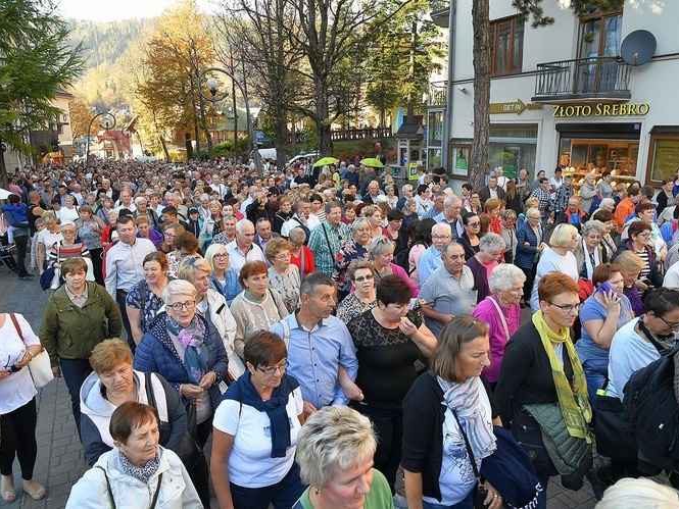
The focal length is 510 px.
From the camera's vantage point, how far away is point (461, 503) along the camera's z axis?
277 cm

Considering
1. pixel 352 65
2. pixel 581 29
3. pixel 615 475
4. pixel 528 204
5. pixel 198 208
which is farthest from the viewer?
pixel 352 65

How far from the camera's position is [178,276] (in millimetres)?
4532

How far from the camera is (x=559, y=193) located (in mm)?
13011

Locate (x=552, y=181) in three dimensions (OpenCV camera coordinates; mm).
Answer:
(6891, -2375, 16308)

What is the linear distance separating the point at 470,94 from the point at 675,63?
858cm

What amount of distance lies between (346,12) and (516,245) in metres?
18.0

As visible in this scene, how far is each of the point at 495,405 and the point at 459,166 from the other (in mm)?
20999

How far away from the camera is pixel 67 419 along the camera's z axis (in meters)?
5.66

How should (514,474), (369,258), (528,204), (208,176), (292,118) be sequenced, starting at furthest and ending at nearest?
(292,118) → (208,176) → (528,204) → (369,258) → (514,474)

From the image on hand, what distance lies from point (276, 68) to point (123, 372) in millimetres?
25038

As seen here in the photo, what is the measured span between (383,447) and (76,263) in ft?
10.1

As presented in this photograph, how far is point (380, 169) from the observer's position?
3417 centimetres

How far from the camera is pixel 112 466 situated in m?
2.56

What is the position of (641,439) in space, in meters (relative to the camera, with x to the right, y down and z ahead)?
(1.78, 1.09, 2.96)

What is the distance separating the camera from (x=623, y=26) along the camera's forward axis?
1547 centimetres

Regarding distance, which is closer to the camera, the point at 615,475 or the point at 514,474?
the point at 514,474

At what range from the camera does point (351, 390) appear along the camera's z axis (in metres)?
3.63

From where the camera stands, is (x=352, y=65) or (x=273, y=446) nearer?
(x=273, y=446)

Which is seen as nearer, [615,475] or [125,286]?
[615,475]

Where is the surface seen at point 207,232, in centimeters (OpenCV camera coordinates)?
(-225, -39, 876)

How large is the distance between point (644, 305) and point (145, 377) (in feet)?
11.0

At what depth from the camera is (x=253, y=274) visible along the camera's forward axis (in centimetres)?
437
